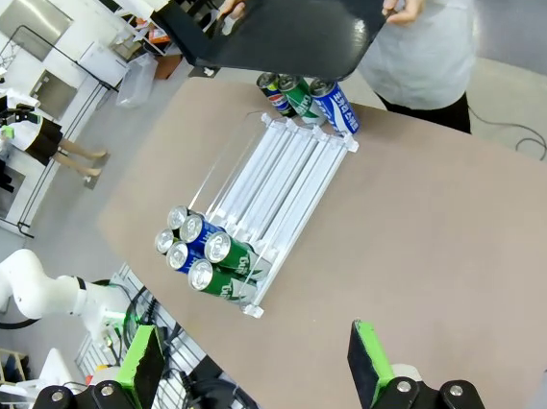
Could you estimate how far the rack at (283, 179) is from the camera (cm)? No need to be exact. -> It's about 71 cm away.
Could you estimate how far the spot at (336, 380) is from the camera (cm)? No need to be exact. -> It's about 50 cm away.
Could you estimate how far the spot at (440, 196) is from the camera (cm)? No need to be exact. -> It's about 53 cm away.
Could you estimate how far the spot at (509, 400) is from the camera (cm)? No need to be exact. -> It's about 35 cm away.
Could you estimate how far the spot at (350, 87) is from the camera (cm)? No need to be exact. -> It's about 192 cm away.
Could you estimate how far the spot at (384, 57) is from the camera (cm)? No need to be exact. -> It's about 68 cm away.
